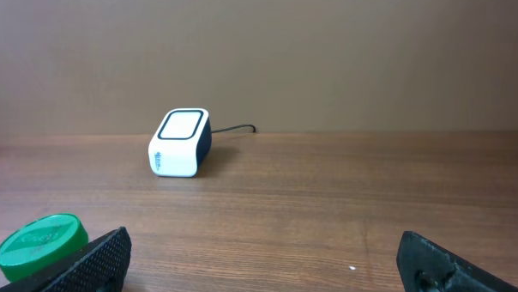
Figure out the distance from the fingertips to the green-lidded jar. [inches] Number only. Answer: 10
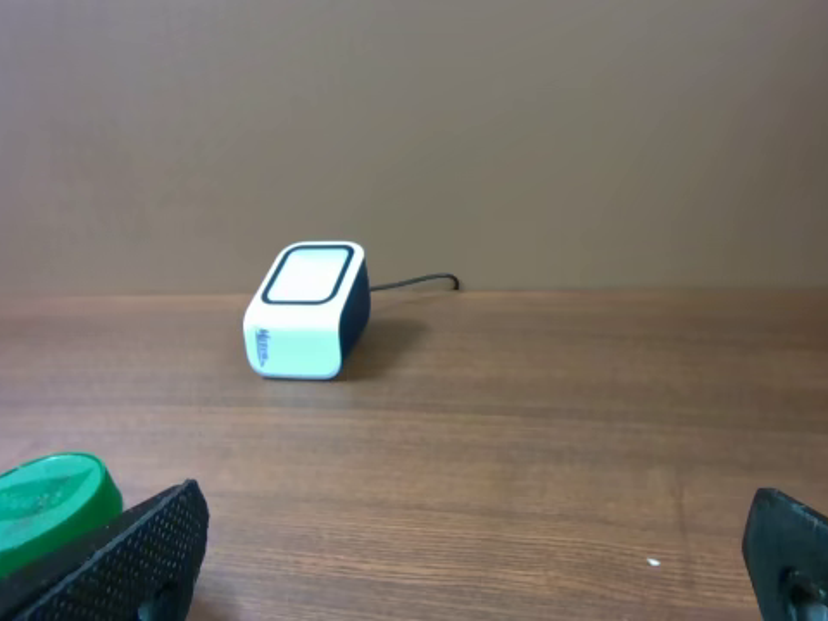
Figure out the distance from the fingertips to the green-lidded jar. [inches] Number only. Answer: 10
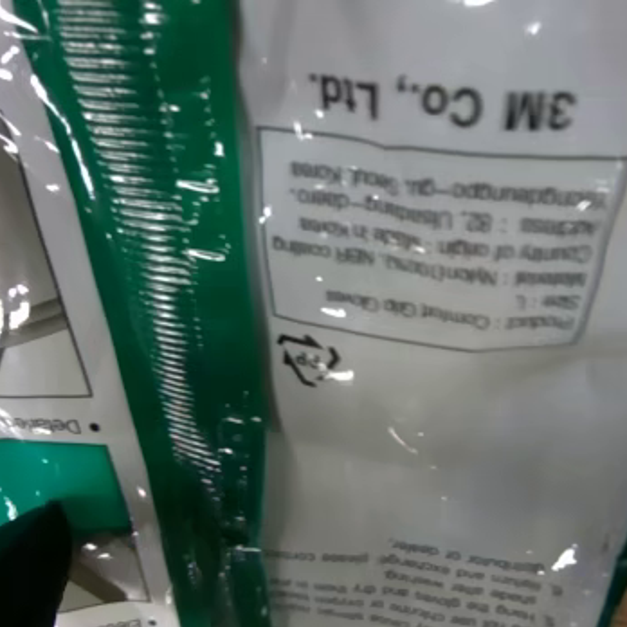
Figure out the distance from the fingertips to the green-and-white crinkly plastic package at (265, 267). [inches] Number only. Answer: 2
